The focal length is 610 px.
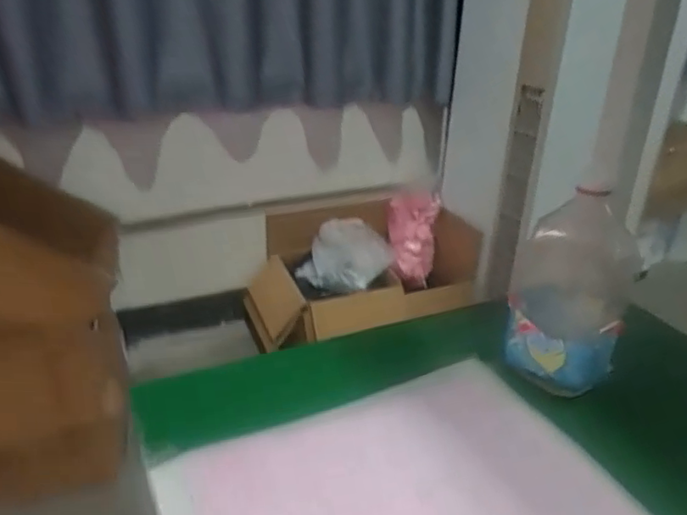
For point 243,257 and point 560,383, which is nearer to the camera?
point 560,383

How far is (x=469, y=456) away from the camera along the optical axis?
1.623ft

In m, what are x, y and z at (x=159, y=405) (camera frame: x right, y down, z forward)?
(-0.187, 0.150, 0.615)

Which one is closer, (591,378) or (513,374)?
(591,378)

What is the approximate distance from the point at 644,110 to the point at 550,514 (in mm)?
459

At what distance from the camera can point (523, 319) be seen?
23.47 inches

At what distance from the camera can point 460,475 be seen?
0.48 meters

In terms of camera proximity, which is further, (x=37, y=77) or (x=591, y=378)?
(x=37, y=77)

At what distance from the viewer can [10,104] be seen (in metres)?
1.47

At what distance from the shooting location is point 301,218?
200.7 cm

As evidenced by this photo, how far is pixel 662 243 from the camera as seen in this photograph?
2477 mm

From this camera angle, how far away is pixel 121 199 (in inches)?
67.48

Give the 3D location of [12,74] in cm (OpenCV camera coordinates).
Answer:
(-77.4, -42.9, 141.6)

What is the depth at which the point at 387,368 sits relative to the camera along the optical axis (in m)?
0.65

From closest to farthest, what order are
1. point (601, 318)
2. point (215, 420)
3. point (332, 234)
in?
1. point (601, 318)
2. point (215, 420)
3. point (332, 234)

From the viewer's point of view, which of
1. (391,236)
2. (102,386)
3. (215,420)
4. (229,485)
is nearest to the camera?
(229,485)

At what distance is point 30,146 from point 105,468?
31.99 inches

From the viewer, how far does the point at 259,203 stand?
78.78 inches

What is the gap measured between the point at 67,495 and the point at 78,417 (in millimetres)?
173

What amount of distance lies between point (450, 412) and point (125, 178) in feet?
4.51

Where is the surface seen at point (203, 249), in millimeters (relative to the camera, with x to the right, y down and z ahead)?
(-437, -25, 1885)

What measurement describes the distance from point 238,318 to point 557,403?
4.841 feet

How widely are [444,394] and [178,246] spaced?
4.669 ft
